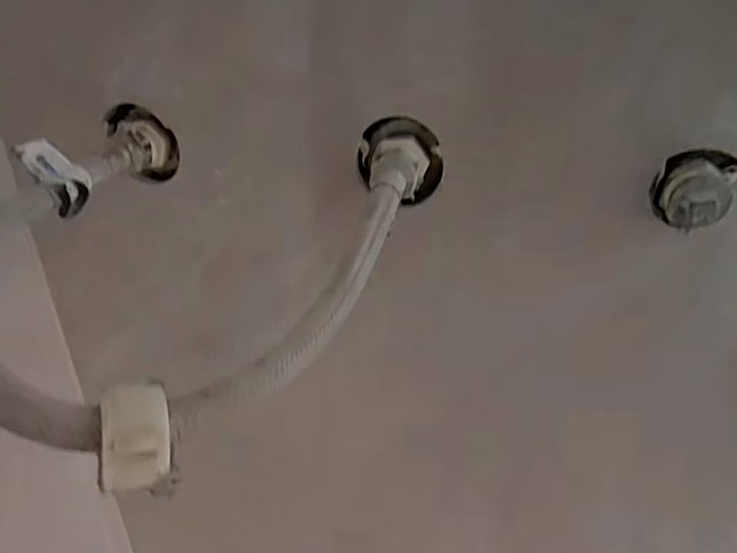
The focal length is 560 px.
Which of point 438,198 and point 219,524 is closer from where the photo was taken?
point 438,198

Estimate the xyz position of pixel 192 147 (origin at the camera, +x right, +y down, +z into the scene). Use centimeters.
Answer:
(-9.9, -7.2, 31.0)

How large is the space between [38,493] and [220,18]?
576 mm

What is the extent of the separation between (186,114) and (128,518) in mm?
604

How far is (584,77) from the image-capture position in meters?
0.255

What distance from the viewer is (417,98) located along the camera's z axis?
27.5 centimetres

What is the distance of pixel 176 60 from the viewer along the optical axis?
0.290 meters

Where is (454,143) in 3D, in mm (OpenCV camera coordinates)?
(42, -65, 277)

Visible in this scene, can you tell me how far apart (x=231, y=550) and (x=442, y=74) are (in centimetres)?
72.2

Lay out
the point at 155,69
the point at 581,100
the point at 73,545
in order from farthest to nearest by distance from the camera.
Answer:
the point at 73,545, the point at 155,69, the point at 581,100

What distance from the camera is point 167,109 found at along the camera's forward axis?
0.301 meters

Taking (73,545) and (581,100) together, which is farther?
(73,545)

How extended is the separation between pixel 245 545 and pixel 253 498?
6.2 cm

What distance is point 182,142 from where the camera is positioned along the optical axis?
1.015 ft

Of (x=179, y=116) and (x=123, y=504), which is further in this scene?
(x=123, y=504)

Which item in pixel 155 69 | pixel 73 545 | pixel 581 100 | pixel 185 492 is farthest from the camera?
pixel 185 492

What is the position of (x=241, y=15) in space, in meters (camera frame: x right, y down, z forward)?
(-0.064, -0.131, 0.280)

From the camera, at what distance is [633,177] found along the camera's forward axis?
272 mm

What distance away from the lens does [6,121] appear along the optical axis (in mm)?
324

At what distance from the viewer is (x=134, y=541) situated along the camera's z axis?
0.706 meters

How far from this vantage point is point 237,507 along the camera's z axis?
30.48 inches

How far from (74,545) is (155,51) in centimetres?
60.0

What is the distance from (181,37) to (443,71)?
0.445ft
